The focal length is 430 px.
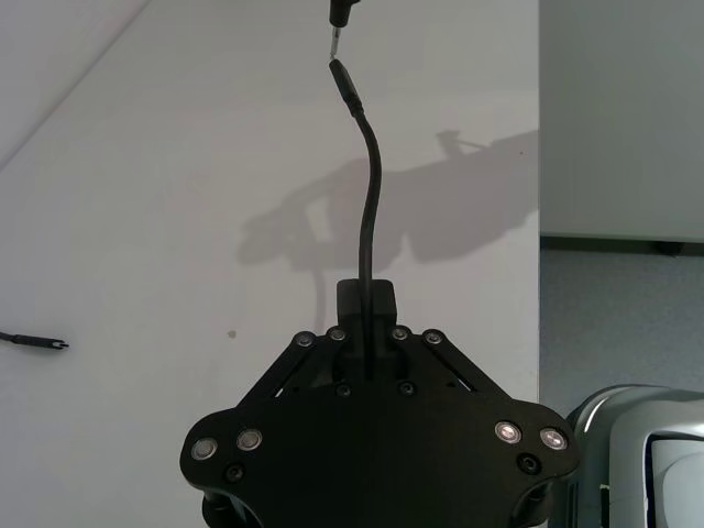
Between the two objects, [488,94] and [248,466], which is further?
[488,94]

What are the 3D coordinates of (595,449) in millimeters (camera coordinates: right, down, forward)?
(431, 323, 756)

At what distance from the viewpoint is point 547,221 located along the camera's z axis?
3.905 ft

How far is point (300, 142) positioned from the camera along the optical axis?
0.376 metres

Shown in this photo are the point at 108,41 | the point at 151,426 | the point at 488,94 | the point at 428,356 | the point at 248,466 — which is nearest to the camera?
the point at 248,466

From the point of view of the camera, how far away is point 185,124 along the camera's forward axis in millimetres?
433

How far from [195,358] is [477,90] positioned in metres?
0.316

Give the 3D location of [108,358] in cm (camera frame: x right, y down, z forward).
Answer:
(-16.5, 6.3, 29.2)

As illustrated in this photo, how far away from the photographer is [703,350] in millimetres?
1070

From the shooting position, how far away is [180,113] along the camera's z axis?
1.469ft

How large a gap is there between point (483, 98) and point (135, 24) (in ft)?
1.704

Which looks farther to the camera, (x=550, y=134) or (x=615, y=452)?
(x=550, y=134)

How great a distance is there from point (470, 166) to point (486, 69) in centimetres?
13.4

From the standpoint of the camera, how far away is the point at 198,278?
0.312 m

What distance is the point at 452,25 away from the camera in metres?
0.454

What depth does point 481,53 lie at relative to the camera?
412 mm

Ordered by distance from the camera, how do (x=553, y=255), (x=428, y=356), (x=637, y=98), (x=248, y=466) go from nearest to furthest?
(x=248, y=466), (x=428, y=356), (x=637, y=98), (x=553, y=255)

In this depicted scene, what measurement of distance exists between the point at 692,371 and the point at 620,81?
0.726 meters

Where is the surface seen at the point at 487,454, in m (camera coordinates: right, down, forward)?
(0.032, 0.044, 0.101)

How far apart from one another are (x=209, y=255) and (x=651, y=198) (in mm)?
1118

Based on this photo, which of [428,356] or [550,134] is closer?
[428,356]

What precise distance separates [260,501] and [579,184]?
1140mm

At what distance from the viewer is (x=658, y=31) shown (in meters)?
0.731
